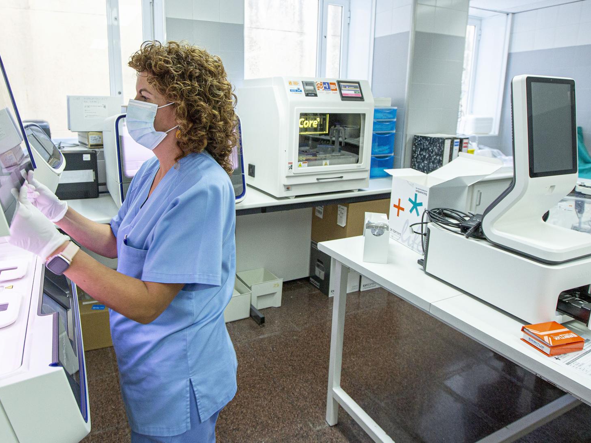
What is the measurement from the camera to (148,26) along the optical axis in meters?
2.93

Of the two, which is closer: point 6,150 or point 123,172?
point 6,150

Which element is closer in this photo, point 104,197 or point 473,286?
point 473,286

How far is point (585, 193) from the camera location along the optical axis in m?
1.80

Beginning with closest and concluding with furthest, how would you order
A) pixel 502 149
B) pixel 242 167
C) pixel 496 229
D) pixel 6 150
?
pixel 6 150 → pixel 496 229 → pixel 242 167 → pixel 502 149

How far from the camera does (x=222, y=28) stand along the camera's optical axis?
2944 mm

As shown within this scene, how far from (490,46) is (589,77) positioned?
3.91 feet

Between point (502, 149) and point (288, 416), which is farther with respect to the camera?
point (502, 149)

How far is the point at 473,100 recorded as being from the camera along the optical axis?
18.1ft

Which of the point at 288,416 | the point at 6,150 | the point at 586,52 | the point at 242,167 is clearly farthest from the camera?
the point at 586,52

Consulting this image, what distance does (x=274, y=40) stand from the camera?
353 centimetres

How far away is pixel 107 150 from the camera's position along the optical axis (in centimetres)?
238

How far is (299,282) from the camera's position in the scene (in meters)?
3.42

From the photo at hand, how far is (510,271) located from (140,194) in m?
1.10

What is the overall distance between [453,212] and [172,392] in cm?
116

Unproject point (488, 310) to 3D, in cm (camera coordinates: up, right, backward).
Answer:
(-27, 60, -136)

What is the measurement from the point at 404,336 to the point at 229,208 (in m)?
1.94

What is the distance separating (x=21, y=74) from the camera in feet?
9.04

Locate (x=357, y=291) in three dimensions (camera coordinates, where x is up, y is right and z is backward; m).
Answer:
(-0.53, 0.47, -3.33)

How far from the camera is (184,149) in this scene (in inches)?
43.8

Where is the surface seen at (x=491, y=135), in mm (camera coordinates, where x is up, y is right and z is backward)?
(1057, 2407, -5380)

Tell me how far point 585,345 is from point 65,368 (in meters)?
1.28

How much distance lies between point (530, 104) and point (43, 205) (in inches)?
54.6
